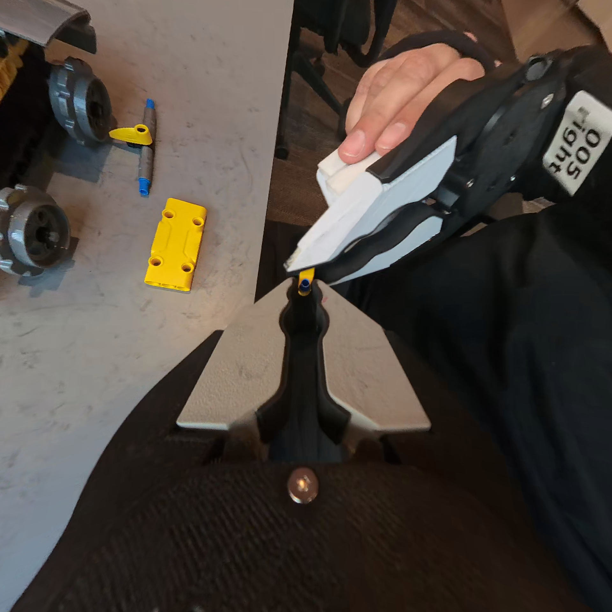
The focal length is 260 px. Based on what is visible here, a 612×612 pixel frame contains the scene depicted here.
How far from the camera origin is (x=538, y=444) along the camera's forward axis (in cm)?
15.3

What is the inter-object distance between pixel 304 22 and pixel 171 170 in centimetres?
101.7

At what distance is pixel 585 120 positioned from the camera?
120 millimetres

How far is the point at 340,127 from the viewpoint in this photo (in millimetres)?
1162

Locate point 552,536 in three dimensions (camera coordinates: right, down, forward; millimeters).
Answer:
(149, 139, 155)

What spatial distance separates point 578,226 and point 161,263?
0.296m

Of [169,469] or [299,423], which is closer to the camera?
[169,469]

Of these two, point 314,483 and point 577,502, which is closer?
point 314,483

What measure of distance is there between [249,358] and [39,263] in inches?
4.56

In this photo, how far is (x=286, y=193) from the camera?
1.048 m

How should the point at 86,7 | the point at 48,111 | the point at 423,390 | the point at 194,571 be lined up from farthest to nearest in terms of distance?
the point at 86,7 → the point at 48,111 → the point at 423,390 → the point at 194,571

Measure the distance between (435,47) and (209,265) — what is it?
0.188 meters

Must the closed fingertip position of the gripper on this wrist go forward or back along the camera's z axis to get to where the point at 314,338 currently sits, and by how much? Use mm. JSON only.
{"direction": "forward", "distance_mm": 102}

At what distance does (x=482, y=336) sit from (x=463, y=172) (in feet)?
0.360

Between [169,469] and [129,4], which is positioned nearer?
[169,469]

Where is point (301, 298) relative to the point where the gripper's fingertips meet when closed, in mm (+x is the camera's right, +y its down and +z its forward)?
(-5, 8, 96)

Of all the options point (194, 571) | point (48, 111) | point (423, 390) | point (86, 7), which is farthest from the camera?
point (86, 7)

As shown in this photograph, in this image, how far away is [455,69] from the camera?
0.465 ft

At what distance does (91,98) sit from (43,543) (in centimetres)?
21.5

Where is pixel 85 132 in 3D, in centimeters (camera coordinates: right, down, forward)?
(-12.1, -9.5, 14.0)

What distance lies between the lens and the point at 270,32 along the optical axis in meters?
0.249

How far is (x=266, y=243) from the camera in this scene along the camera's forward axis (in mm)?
325

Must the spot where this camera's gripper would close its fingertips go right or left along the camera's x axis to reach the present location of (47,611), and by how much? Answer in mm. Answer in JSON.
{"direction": "left", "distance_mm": 38}

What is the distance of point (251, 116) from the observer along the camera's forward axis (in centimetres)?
21.2

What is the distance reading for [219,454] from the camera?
0.060 meters

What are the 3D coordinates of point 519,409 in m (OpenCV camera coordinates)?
(0.132, 0.064, 0.159)

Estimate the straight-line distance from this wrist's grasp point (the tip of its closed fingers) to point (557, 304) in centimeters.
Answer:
16.4
